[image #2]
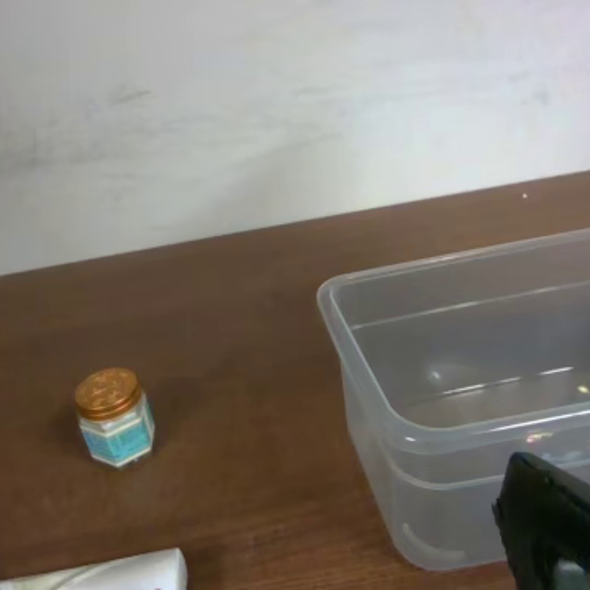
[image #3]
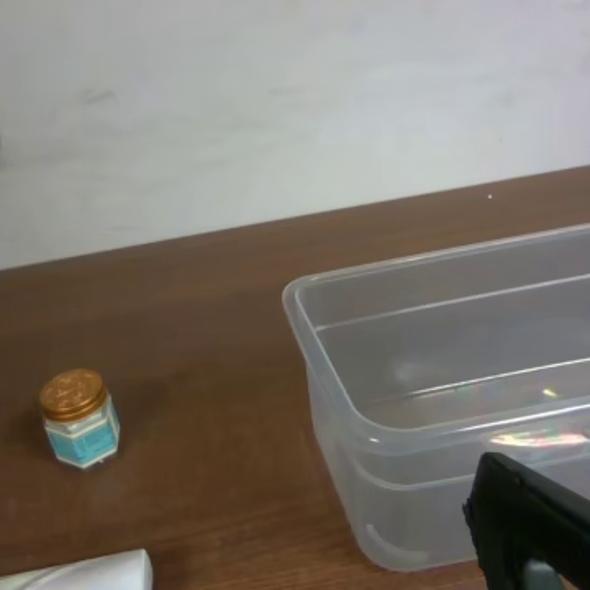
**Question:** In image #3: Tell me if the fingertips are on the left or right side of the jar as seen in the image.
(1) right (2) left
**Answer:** 1

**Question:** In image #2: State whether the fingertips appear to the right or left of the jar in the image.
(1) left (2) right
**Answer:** 2

